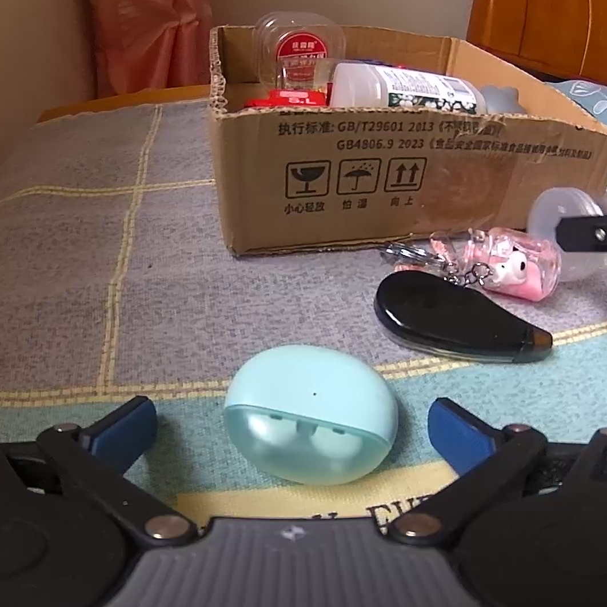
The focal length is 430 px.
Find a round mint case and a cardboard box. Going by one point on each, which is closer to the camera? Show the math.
Round mint case: pixel (311, 415), depth: about 13.1 cm
Cardboard box: pixel (318, 178), depth: about 18.6 cm
Comparison: 13.1 < 18.6
Closer: round mint case
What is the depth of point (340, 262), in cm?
21.4
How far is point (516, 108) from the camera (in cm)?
25.9
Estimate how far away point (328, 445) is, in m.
0.13
